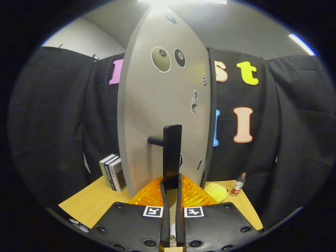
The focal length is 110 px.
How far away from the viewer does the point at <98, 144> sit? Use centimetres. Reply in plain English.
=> The distance from the camera to the point at <98, 144> is 71.6 centimetres.
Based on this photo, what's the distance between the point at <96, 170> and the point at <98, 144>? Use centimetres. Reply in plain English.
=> As the crow flies, the point at <96, 170> to the point at <98, 144> is 27.1 centimetres.
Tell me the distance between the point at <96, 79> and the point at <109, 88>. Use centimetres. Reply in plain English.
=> The Euclidean distance from the point at <96, 79> to the point at <109, 88> measures 18.4 centimetres.
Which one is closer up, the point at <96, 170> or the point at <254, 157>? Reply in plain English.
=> Looking at the point at <96, 170> and the point at <254, 157>, the camera sits closer to the point at <254, 157>.
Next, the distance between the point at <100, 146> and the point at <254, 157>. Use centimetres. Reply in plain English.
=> The distance of the point at <100, 146> from the point at <254, 157> is about 105.6 centimetres.
